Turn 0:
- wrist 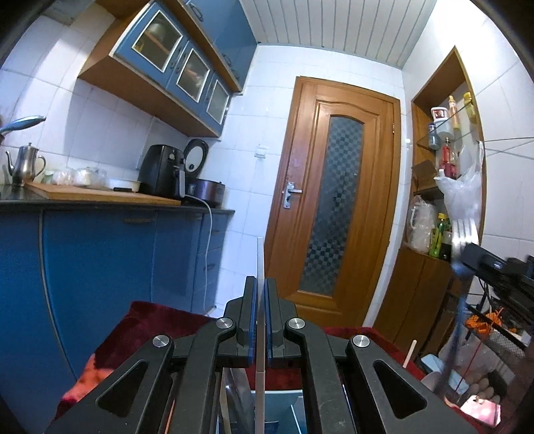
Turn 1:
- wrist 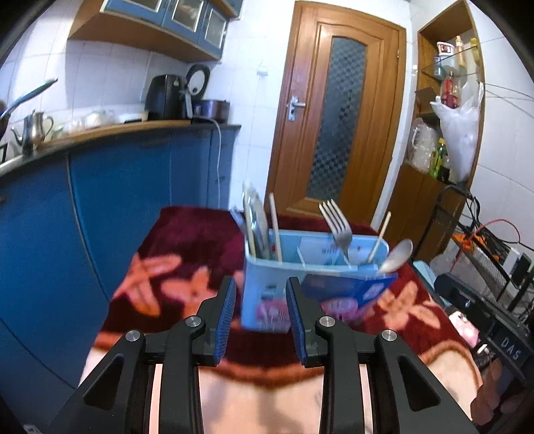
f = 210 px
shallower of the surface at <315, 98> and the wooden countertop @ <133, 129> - The wooden countertop @ <133, 129>.
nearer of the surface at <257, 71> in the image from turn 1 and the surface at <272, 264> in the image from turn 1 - The surface at <272, 264> in the image from turn 1.
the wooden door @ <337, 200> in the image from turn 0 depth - 4 feet.
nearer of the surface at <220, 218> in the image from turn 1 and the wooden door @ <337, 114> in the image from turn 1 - The surface at <220, 218> in the image from turn 1.
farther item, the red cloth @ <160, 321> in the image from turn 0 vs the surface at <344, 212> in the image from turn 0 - The surface at <344, 212> in the image from turn 0.
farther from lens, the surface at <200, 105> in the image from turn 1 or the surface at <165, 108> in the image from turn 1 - The surface at <200, 105> in the image from turn 1.
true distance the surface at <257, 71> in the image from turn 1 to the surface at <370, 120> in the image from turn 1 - 3 feet.
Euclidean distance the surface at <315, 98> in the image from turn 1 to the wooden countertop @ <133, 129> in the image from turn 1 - 4 feet.
